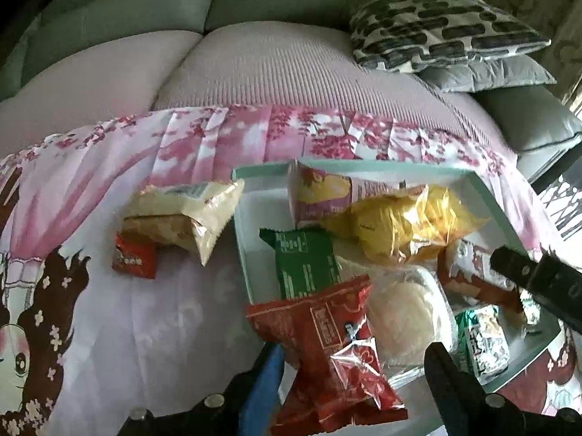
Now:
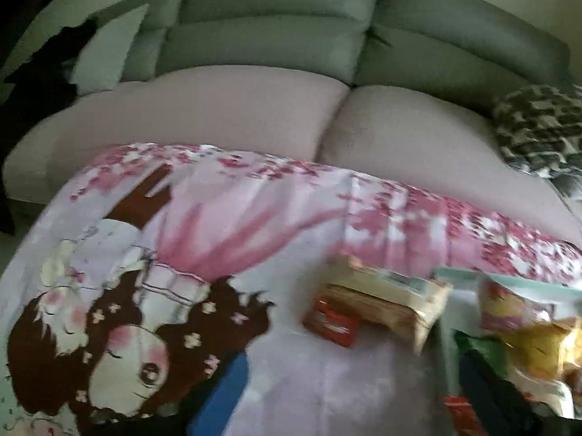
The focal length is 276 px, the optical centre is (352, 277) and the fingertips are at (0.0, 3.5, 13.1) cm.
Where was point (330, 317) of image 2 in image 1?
[126, 251]
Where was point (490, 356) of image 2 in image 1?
[306, 249]
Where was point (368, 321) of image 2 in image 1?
[161, 244]
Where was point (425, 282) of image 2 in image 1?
[207, 184]
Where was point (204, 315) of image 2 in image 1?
[43, 290]
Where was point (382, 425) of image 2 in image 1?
[194, 353]
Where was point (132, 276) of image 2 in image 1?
out of view
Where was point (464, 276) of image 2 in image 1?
[273, 171]
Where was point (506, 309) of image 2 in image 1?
[324, 192]
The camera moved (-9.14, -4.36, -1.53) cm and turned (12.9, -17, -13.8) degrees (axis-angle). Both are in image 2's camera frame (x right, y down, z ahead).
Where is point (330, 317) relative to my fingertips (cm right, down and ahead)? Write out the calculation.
Match in image 1: (126, 251)
Lens distortion: too large to triangulate
Depth ≈ 20.7 cm
Right of the camera = (x − centre x) × depth / focal length = (330 − 352) × 20.7 / 276 = -1.6 cm
Down from the camera = (y − centre y) × depth / focal length = (317 − 277) × 20.7 / 276 = 3.0 cm
From the fingertips = (right, down, depth) − fingertips = (-1.6, 3.0, 20.7) − (0.0, 3.5, 13.1) = (-1.6, -0.5, 7.6) cm
Is that point where the fingertips would close? no
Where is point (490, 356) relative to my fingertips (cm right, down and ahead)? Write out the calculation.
Match in image 1: (306, 249)
Lens distortion: too large to triangulate
Depth ≈ 20.4 cm
Right of the camera ≈ 11.6 cm
Down from the camera ≈ 6.6 cm
From the fingertips = (right, down, depth) − fingertips = (11.6, 6.6, 20.4) − (0.0, 3.5, 13.1) = (11.6, 3.1, 7.3) cm
Is that point where the fingertips would close? no
